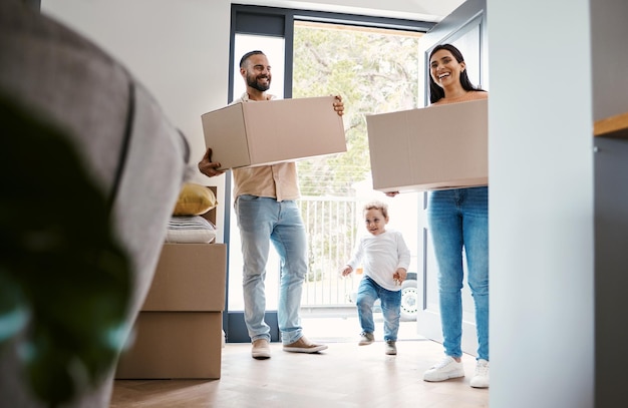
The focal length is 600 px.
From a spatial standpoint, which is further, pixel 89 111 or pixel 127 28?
pixel 127 28

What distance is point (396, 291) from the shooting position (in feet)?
9.64

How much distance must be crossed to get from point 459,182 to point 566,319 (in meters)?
0.92

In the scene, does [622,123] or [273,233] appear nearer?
[622,123]

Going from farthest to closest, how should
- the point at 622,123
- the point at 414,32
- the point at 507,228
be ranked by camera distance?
the point at 414,32 > the point at 507,228 > the point at 622,123

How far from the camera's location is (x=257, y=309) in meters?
2.71

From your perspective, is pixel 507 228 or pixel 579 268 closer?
pixel 579 268

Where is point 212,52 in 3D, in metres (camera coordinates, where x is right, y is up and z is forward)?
(-0.54, 0.80, 3.15)

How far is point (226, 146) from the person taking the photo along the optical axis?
2447 millimetres

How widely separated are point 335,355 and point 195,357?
794 millimetres

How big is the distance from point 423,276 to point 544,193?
7.18 ft

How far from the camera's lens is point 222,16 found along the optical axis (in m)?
3.17

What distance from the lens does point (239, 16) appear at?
3.32m

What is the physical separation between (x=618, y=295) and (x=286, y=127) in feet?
5.23

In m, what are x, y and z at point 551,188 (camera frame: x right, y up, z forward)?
(0.45, 0.03, 1.12)

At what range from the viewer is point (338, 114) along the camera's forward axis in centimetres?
252

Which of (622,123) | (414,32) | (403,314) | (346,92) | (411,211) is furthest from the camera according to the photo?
(346,92)

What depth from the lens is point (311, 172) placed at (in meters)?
6.29

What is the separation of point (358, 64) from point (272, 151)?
199 inches

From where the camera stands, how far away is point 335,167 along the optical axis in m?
6.31

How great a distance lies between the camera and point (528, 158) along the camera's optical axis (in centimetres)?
120

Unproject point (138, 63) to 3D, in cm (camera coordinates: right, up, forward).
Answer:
(-91, 73, 309)

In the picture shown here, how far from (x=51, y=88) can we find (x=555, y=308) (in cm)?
98
